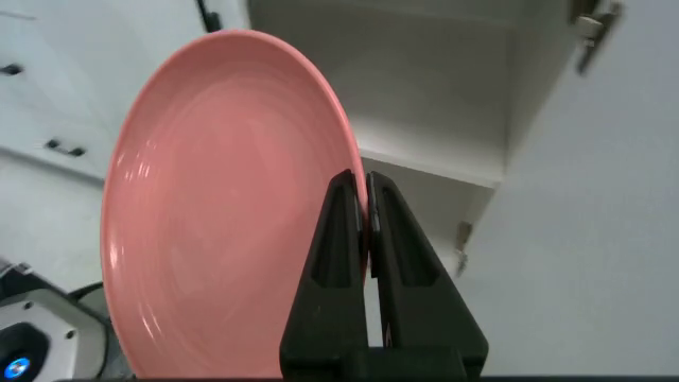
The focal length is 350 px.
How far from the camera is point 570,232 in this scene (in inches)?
12.14

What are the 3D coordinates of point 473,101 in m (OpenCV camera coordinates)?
(0.223, -0.152, 0.560)

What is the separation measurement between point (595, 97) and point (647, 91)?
0.192ft

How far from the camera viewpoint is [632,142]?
0.244 m

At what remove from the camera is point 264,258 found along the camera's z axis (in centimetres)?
16.9

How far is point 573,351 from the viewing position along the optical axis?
11.41 inches

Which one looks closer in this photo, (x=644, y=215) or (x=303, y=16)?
(x=644, y=215)

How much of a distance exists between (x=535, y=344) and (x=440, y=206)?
16.35 inches

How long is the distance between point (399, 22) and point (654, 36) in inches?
20.74

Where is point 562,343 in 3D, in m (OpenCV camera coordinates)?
(0.200, 0.132, 0.304)

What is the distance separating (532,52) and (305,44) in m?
0.394

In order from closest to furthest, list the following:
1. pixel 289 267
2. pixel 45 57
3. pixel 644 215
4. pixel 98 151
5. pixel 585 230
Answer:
pixel 289 267, pixel 644 215, pixel 585 230, pixel 45 57, pixel 98 151

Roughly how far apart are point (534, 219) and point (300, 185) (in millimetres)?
326

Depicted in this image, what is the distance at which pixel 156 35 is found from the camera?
0.467 metres

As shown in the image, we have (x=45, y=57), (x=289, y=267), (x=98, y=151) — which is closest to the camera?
(x=289, y=267)

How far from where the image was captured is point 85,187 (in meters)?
0.985

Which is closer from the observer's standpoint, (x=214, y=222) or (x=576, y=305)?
(x=214, y=222)

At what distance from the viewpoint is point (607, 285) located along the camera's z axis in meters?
0.255

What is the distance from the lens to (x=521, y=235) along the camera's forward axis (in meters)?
0.407

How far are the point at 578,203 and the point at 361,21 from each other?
1.847ft

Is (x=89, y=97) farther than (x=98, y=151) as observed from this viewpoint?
No

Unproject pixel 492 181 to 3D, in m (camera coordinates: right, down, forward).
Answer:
(0.216, -0.017, 0.478)

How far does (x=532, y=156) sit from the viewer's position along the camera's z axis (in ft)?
1.310
